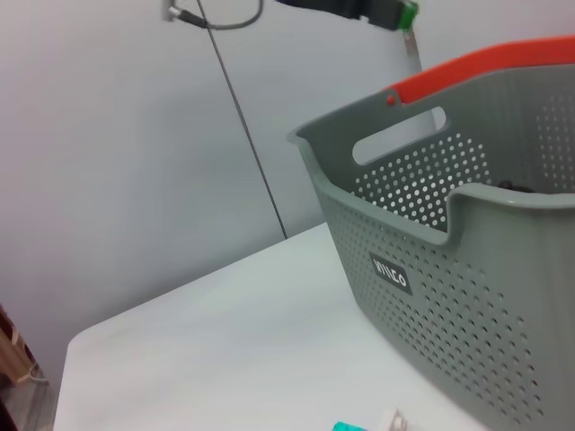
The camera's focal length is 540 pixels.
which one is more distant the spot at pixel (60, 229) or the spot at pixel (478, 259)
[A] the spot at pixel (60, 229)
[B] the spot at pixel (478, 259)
A

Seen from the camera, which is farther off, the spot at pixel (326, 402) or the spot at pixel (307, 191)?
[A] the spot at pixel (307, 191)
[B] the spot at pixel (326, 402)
A

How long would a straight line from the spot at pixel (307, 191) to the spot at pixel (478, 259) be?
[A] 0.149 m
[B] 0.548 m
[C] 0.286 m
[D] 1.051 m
B

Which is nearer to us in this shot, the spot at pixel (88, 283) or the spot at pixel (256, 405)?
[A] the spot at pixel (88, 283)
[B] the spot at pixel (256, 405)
B

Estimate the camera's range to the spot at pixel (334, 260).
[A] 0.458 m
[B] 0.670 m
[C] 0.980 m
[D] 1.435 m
B

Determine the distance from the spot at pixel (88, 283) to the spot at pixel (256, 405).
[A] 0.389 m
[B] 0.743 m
A

